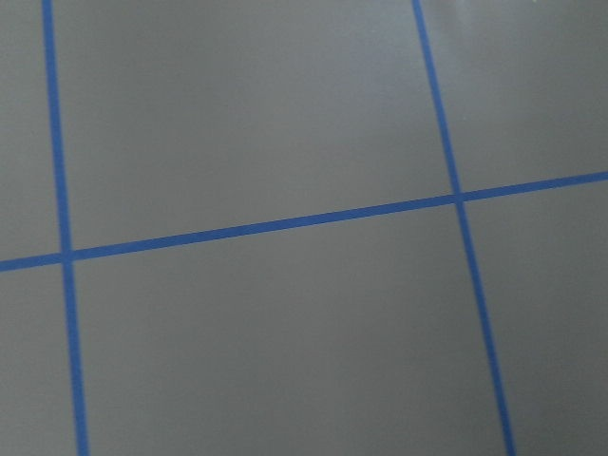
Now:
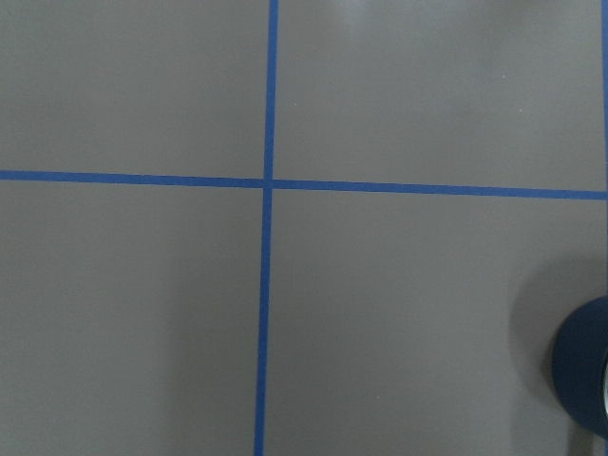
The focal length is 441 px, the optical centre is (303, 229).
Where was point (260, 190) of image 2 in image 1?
[452, 205]
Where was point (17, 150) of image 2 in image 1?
[212, 209]
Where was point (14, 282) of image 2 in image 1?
[236, 347]
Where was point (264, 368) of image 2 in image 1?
[501, 384]
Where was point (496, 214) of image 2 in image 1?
out of view
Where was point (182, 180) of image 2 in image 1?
[378, 209]
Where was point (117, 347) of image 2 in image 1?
[353, 393]
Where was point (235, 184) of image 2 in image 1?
[428, 204]
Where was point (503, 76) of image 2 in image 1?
out of view
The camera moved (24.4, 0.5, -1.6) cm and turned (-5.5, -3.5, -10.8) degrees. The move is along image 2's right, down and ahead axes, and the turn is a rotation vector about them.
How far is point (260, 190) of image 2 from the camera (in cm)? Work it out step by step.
Match in image 1: (452, 205)
Lens distortion: small
With the camera's turn undone = (452, 205) rotated by (5.5, 3.5, 10.8) degrees = (490, 193)
Parallax in x = 490 - 260 = 230 px
Pixels from centre = 490 - 303 = 187 px
Depth = (focal length * move right - pixels from centre * move ahead) / parallax = (441 * 24.4 - 187 * (-1.6)) / 230 = (10760.4 - (-299.2)) / 230 = 11059.6 / 230 = 48.1 cm
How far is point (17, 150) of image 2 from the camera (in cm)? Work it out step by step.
Match in image 1: (212, 209)
Lens distortion: small
With the camera's turn undone = (212, 209) rotated by (5.5, 3.5, 10.8) degrees = (248, 153)
Parallax in x = 248 - 17 = 231 px
Pixels from centre = 248 - 303 = -55 px
Depth = (focal length * move right - pixels from centre * move ahead) / parallax = (441 * 24.4 - (-55) * (-1.6)) / 231 = (10760.4 - 88) / 231 = 10672.4 / 231 = 46.2 cm
